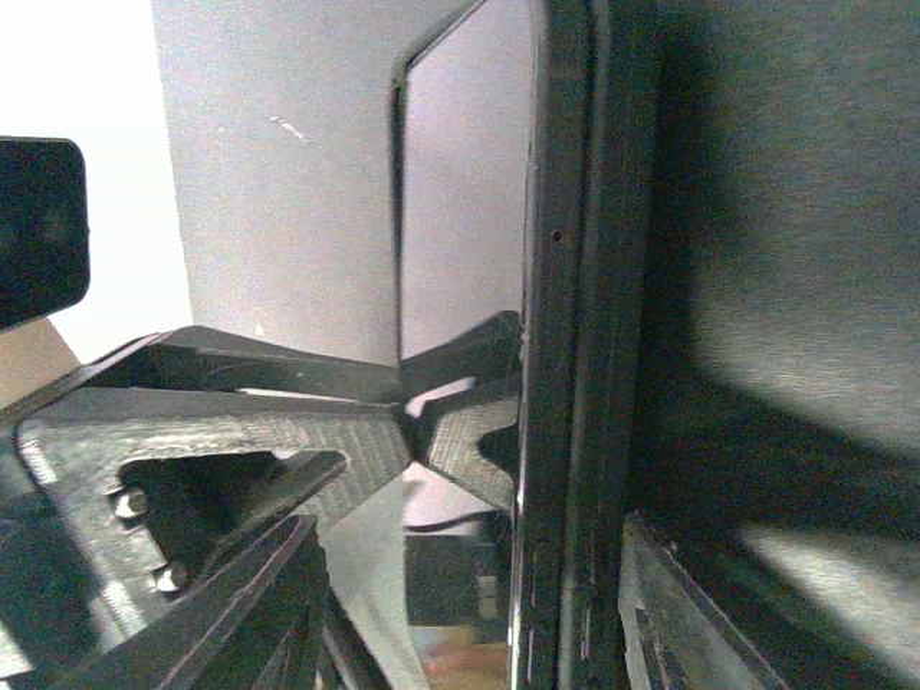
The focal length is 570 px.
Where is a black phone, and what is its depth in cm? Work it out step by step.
Location: (43, 171)
Edge pixels: (44, 140), (44, 315)
Size in pixels = 315 - 140 = 175 px
Real size ≈ 4.3 cm
Depth = focal length · real size / size in pixels = 570 · 4.3 / 175 = 14.0 cm
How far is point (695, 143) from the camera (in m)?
0.08
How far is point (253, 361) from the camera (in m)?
0.15
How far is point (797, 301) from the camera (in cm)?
7.4
